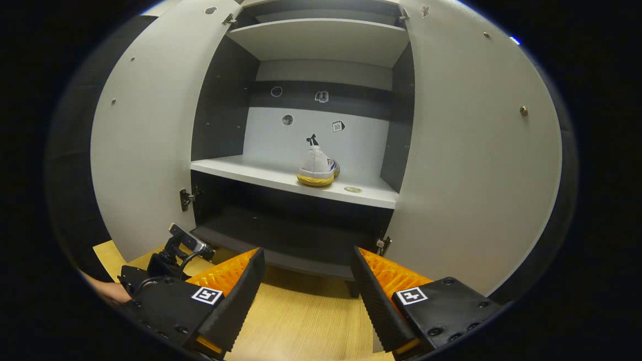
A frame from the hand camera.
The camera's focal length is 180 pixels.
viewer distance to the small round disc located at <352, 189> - 33.4 cm
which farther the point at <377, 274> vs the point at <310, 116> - the point at <310, 116>
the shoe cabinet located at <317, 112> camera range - 52.1 cm
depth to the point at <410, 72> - 28.6 cm
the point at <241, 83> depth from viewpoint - 44.1 cm
